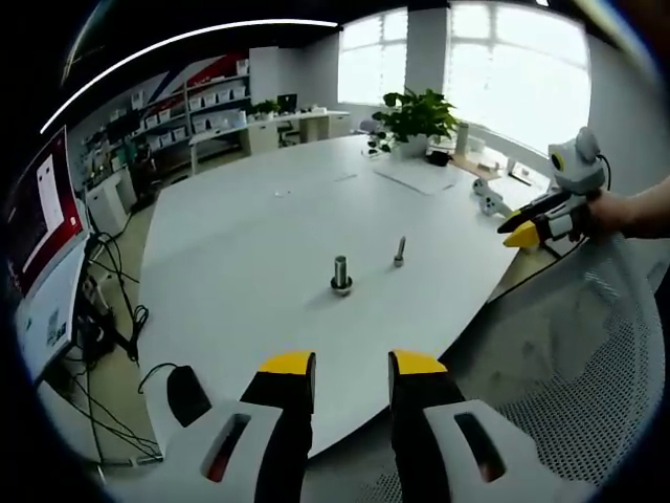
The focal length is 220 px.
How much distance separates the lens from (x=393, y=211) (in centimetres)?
56.9

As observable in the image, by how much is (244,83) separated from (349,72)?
243.6cm

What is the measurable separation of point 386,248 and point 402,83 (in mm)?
3317

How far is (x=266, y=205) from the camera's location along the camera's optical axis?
1.932 feet

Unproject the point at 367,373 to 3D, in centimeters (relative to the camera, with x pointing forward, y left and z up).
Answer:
(25.9, -2.5, -15.5)

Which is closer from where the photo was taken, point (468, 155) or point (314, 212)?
point (314, 212)

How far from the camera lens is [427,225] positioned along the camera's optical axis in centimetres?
52.2

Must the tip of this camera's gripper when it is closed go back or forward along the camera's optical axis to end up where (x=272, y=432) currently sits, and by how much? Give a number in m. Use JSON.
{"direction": "back", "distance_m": 0.078}

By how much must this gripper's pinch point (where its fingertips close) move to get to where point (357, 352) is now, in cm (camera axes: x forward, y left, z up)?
(15.9, -1.5, -8.4)

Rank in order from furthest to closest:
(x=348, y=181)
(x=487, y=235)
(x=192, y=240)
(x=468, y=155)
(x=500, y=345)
1. (x=468, y=155)
2. (x=348, y=181)
3. (x=487, y=235)
4. (x=192, y=240)
5. (x=500, y=345)

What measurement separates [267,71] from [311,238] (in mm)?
5451

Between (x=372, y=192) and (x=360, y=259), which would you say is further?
(x=372, y=192)

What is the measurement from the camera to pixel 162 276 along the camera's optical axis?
37.1cm

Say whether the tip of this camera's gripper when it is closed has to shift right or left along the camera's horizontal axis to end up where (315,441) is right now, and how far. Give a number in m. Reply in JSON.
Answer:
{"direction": "left", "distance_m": 0.036}

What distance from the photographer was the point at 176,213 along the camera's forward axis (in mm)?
587

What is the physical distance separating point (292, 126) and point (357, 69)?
5.792 feet

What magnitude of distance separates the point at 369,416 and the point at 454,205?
60.7 centimetres

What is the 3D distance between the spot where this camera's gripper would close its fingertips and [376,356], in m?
0.18

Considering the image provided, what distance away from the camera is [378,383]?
0.818ft

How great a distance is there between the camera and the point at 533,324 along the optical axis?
11.67 inches

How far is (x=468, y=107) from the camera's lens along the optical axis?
1.92 metres

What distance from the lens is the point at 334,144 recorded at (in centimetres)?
115.3

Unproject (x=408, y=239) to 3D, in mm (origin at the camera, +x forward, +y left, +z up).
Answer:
(477, -132, 34)

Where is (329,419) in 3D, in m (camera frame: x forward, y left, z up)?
(0.211, 0.023, -0.197)

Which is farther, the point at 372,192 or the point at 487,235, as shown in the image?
the point at 372,192

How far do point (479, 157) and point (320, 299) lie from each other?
1.42 metres

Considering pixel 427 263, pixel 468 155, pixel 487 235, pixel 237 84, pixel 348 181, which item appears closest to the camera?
pixel 427 263
